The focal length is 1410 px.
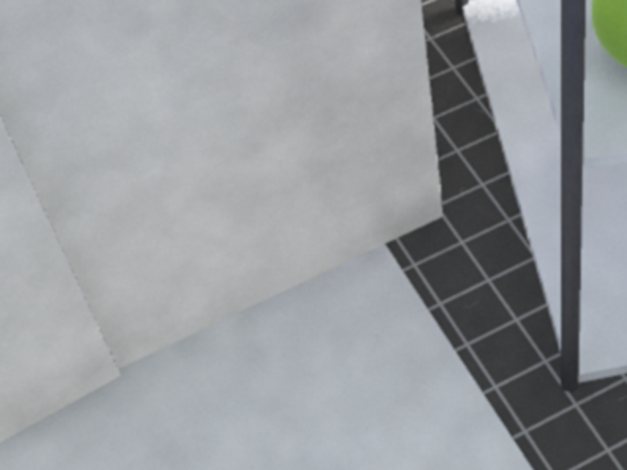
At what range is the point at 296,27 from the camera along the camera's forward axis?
0.774 metres

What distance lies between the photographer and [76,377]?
35.19 inches

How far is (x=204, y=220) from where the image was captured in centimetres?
85.5

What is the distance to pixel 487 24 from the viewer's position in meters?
1.052

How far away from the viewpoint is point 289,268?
92.7 cm

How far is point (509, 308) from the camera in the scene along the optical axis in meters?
0.908

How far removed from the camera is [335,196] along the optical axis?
0.894 m

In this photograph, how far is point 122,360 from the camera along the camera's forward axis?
0.918 metres
